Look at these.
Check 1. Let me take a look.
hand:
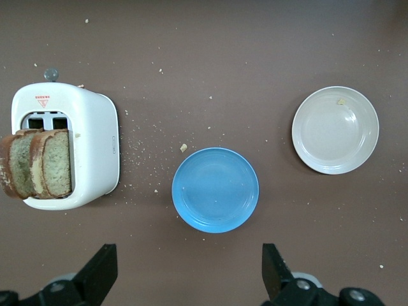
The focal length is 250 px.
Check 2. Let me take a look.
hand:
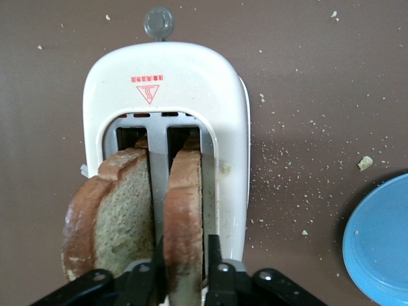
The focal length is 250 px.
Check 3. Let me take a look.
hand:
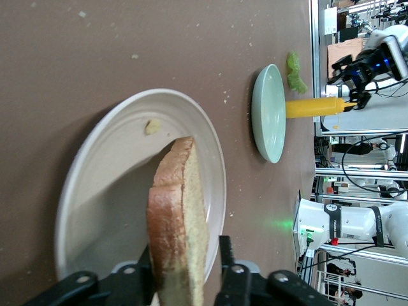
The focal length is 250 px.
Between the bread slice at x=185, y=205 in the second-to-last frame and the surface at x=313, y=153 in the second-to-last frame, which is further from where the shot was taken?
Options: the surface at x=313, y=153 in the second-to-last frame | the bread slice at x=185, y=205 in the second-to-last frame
the surface at x=313, y=153 in the second-to-last frame
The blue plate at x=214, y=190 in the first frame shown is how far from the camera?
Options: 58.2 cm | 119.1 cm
58.2 cm
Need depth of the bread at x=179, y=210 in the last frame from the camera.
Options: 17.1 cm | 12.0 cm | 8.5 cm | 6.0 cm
12.0 cm
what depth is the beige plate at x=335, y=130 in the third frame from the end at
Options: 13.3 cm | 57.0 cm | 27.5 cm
57.0 cm
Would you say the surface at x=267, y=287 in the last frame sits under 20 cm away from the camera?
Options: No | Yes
Yes
